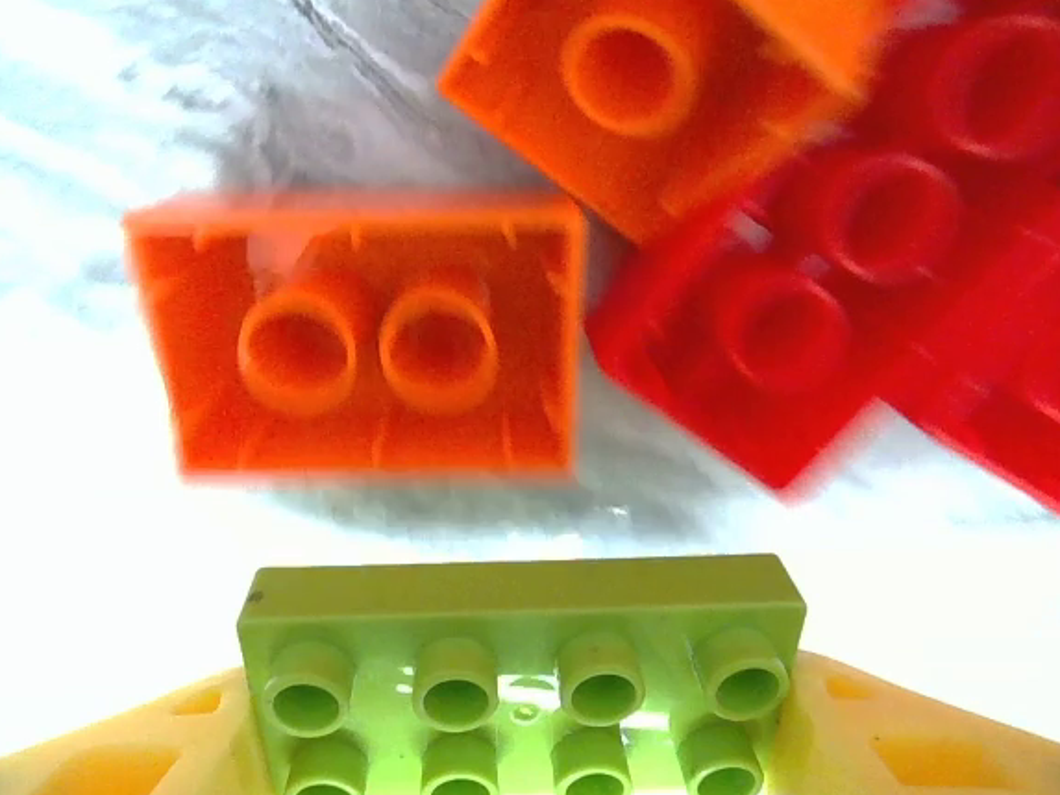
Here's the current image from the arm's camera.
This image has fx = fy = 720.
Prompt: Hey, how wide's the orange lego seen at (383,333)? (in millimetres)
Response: 47 mm

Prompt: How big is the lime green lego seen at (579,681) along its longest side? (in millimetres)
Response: 59 mm

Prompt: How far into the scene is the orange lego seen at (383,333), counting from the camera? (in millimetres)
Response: 81 mm

